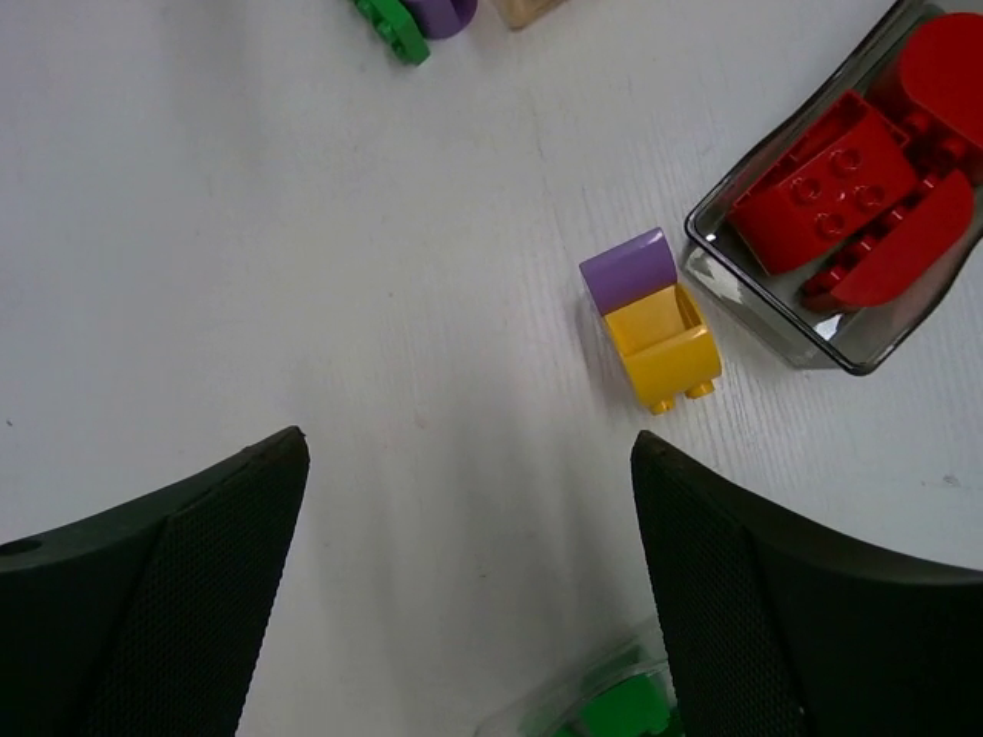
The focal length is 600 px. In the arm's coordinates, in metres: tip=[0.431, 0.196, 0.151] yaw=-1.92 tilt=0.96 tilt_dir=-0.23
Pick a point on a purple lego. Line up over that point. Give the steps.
Purple lego: pixel (630, 272)
Spot straight below the gripper: (527, 429)
Offset right in the picture ≈ 0.044 m
Offset up in the picture ≈ 0.060 m
Picture right, in the arm's axes = (cos(yaw), sin(yaw)) = (cos(-1.92), sin(-1.92)) = (-0.342, -0.940)
Picture up, in the arm's axes = (-sin(yaw), cos(yaw)) = (0.940, -0.342)
Move = offset right · picture right + offset up · picture up = 0.044 · (-0.342, -0.940) + 0.060 · (0.940, -0.342) = (0.041, -0.062) m
Target = tip + move = (0.431, 0.196) + (0.041, -0.062) = (0.472, 0.134) m
Length of the move = √(0.041² + (-0.062)²) = 0.074 m
Lined up to begin with (within 0.02 m)? 0.074 ≥ 0.02, so no
